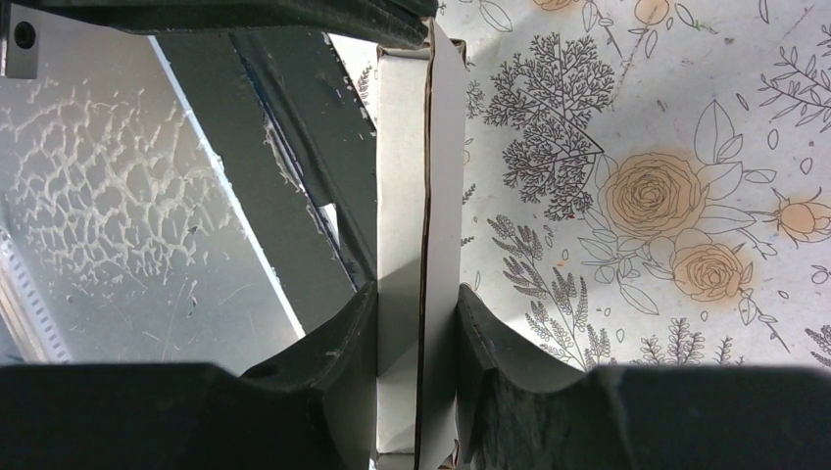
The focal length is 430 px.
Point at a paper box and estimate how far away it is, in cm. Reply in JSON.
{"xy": [419, 73], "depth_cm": 11.2}
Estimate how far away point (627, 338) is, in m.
0.21
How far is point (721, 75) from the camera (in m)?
0.17
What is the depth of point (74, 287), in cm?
42.8
